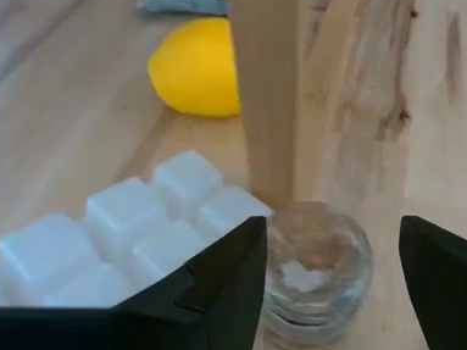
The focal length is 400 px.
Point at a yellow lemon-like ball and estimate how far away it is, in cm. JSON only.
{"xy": [192, 72], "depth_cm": 19.0}
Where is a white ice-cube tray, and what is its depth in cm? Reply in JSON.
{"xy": [81, 262], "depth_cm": 12.5}
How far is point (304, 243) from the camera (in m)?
0.138
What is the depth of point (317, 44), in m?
0.259
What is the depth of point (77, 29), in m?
0.268
